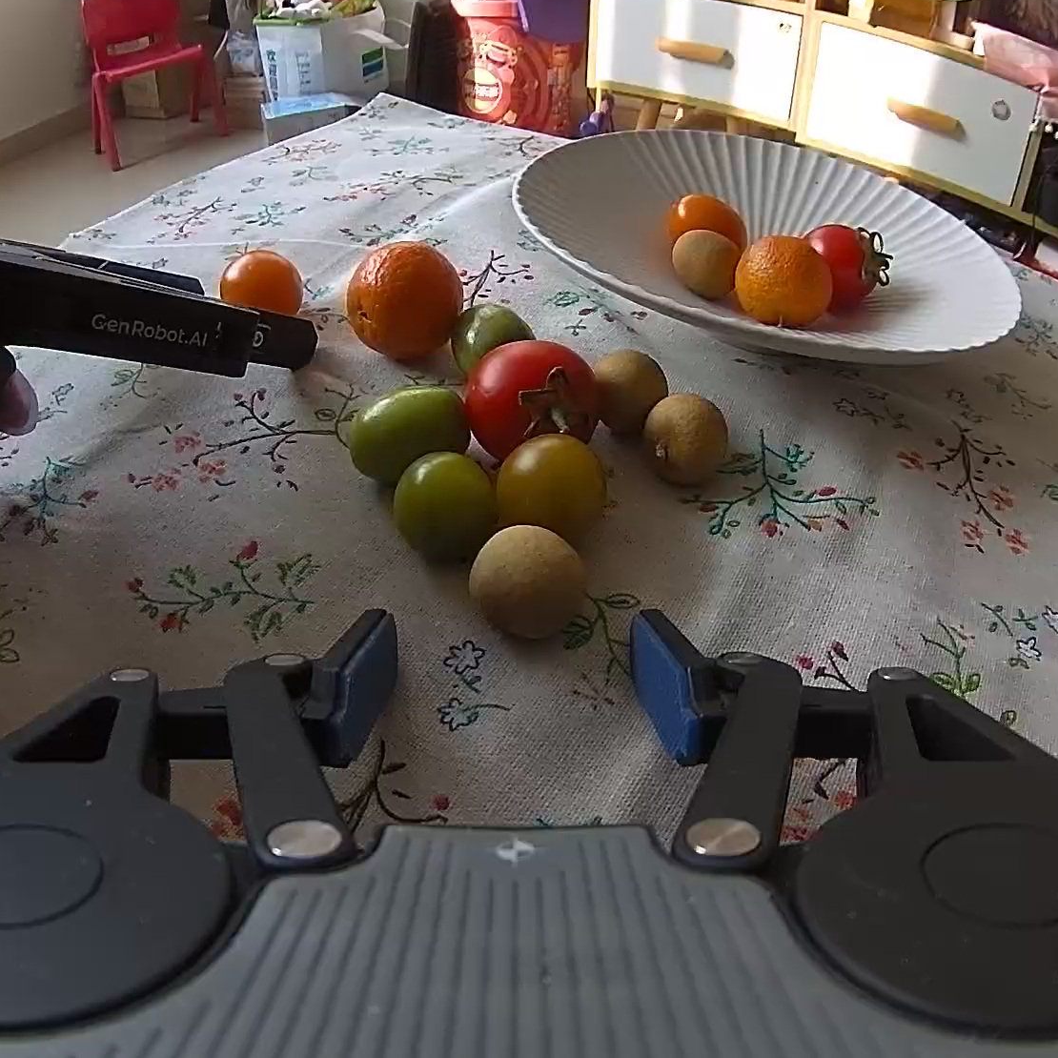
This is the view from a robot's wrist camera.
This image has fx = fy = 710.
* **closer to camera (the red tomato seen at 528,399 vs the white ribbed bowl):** The red tomato
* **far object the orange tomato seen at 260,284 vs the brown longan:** The orange tomato
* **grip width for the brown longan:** 0.026m
